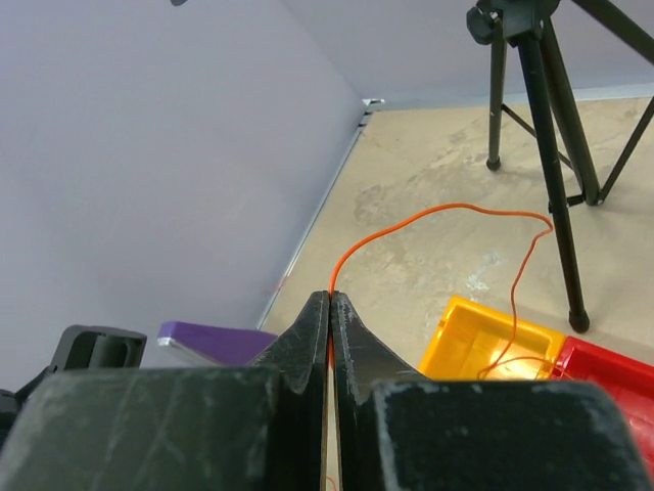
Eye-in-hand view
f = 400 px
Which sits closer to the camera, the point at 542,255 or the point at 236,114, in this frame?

The point at 542,255 is closer to the camera.

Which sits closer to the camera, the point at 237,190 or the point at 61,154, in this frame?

The point at 61,154 is closer to the camera.

